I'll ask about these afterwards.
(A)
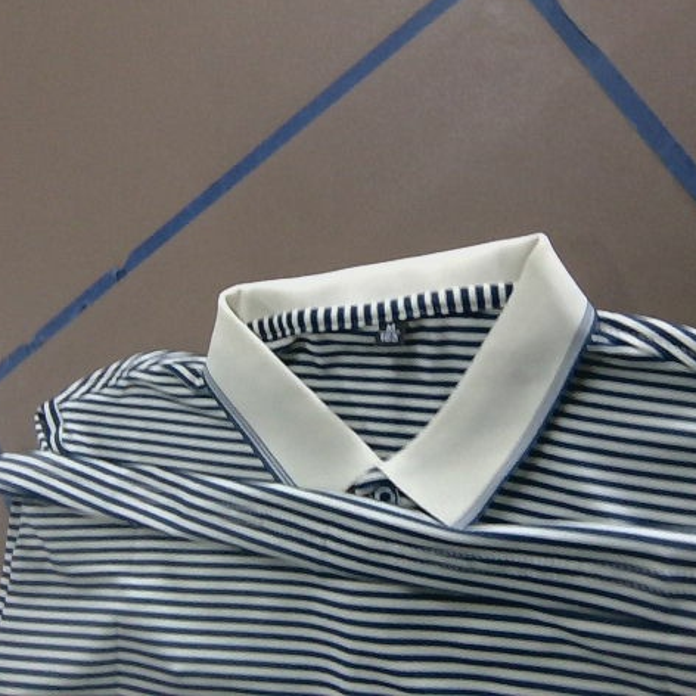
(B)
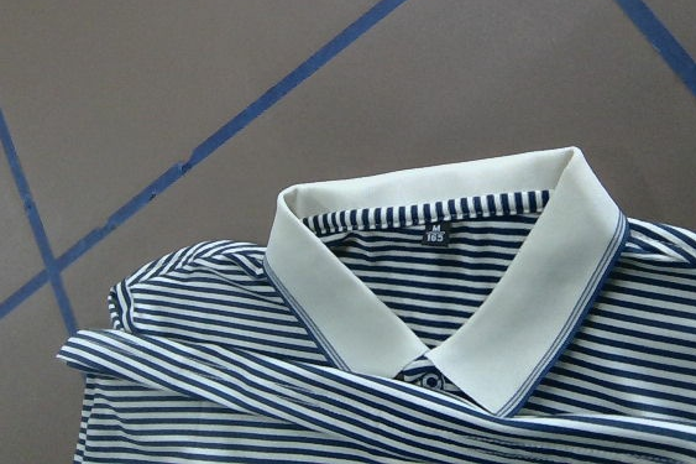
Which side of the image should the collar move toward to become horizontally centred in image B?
Left.
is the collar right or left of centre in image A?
Right.
